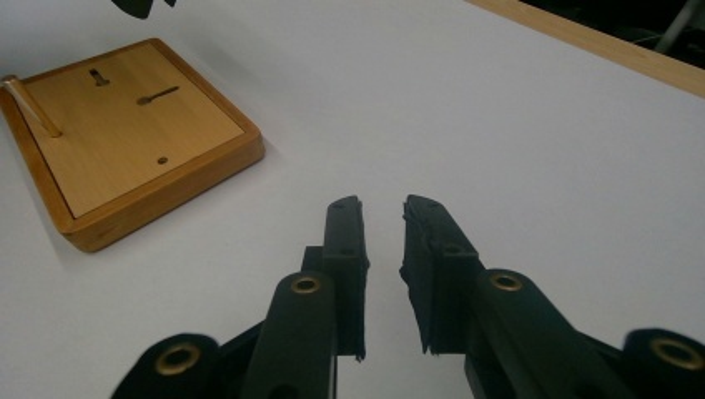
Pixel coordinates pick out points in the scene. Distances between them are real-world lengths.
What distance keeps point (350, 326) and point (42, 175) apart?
0.22 metres

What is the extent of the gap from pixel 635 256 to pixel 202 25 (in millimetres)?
396

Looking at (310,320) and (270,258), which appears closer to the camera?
(310,320)

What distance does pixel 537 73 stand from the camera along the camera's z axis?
12.03 inches

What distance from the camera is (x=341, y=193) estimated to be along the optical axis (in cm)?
22.1

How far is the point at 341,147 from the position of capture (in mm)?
247

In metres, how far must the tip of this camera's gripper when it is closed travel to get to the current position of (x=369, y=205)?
0.10

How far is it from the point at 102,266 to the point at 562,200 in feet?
0.87

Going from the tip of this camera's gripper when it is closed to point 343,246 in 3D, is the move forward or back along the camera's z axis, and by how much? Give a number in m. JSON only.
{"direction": "back", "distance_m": 0.031}

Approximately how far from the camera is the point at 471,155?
9.59 inches

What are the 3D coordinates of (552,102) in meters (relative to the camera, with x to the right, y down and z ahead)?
(0.159, -0.077, 0.282)

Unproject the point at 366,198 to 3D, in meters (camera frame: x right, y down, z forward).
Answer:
(0.009, -0.001, 0.219)

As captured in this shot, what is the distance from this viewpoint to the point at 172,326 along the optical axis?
17.0 centimetres

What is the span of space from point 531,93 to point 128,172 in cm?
29.2

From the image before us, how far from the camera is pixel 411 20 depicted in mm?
361

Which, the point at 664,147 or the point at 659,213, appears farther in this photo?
the point at 664,147

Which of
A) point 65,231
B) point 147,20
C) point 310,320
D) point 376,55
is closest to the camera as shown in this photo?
point 310,320

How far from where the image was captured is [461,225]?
0.21 m

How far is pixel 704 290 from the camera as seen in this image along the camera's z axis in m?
0.19

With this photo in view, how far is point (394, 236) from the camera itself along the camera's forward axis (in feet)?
0.67

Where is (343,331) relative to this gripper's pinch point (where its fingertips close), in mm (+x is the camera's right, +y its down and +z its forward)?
(-11, 20, -34)

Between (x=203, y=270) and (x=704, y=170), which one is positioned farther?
(x=704, y=170)

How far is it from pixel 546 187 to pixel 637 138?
9.5 cm

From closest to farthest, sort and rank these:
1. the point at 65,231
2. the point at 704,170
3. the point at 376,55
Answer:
the point at 65,231, the point at 704,170, the point at 376,55

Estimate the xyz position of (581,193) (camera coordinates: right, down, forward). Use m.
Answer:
(0.144, -0.004, 0.225)

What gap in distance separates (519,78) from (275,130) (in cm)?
20.7

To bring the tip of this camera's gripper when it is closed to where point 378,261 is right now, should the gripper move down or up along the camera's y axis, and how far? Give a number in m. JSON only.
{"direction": "down", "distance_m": 0.024}
